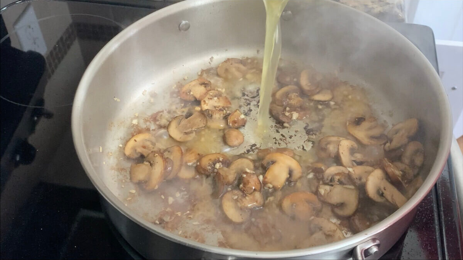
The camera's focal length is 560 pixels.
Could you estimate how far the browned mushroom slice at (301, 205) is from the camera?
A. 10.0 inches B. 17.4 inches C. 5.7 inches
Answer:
B
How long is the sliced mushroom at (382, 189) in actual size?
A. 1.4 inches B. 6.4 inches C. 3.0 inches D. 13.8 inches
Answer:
A
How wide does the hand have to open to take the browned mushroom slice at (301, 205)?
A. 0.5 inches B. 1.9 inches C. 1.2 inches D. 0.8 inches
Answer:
C
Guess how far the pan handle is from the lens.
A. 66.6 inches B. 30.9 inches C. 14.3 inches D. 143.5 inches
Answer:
C
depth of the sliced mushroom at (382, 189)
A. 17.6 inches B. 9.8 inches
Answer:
A
